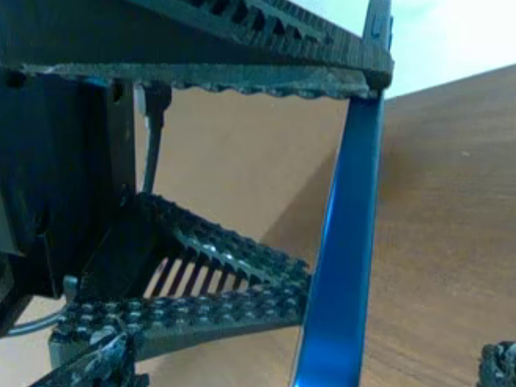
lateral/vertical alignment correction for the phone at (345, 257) right: 0.005m / up: 0.026m
